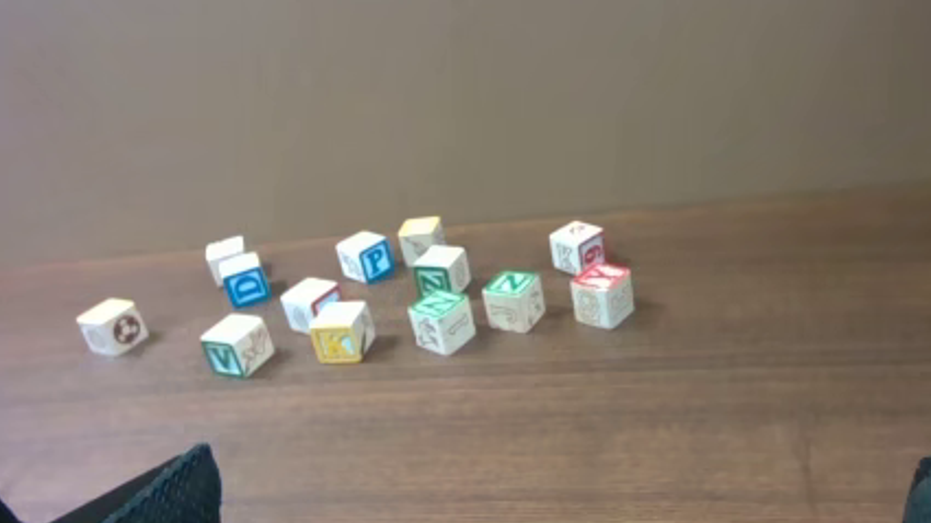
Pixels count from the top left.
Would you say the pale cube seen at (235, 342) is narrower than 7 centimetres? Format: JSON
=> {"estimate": true}
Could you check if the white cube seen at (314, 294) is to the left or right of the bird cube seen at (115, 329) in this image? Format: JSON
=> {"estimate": "right"}
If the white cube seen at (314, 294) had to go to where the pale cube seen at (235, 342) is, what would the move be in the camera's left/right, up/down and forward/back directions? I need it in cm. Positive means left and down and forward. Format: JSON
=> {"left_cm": 3.8, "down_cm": 2.8, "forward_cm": -4.0}
